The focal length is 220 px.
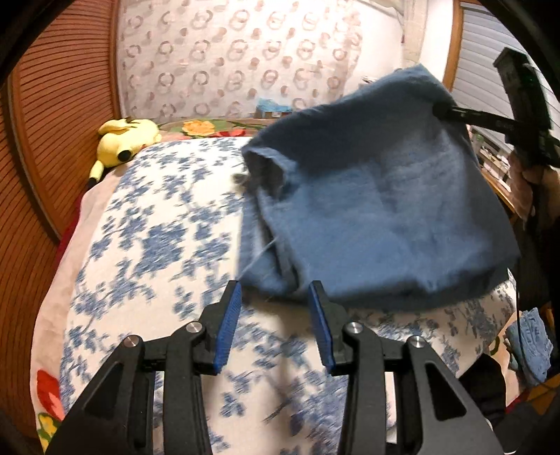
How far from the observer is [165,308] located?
150 millimetres

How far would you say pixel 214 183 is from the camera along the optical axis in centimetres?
27.4

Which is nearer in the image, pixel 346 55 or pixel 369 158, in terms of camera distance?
pixel 369 158

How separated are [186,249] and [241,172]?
15.3cm

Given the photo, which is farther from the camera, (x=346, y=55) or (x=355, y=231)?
(x=346, y=55)

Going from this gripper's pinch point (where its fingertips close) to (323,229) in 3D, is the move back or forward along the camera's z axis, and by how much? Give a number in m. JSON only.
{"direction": "forward", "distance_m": 0.055}

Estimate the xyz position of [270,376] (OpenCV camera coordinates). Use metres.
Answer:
(-0.002, 0.095, 0.125)

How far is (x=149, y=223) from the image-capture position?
0.690 feet

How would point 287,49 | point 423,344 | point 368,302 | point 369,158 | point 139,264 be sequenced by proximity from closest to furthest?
point 423,344, point 368,302, point 139,264, point 369,158, point 287,49

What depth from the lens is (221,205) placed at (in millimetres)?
243

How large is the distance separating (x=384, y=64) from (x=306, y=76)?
91.0 centimetres

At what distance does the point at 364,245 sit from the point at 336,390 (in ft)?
0.381

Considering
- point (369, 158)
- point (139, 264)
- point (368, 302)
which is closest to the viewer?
point (368, 302)

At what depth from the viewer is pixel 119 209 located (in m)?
0.220

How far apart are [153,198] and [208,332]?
0.222 m

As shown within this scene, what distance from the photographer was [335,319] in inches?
3.26

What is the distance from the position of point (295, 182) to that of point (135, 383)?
206mm

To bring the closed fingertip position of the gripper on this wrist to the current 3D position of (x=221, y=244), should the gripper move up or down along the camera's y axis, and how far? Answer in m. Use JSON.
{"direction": "up", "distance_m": 0.026}

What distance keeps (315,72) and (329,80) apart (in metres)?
0.159

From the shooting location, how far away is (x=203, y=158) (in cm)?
32.2

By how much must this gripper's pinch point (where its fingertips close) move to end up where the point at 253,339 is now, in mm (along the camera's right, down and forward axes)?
(-14, 40, 13)

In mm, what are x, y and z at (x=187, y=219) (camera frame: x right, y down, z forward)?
(-93, -17, 221)

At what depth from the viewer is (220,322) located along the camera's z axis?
0.082 m

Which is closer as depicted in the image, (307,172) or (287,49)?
(307,172)

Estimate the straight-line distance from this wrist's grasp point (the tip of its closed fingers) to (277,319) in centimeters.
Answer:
3.8

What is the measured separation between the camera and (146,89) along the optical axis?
4.461ft

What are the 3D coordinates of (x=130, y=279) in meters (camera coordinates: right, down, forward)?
(-0.128, 0.040, 0.161)
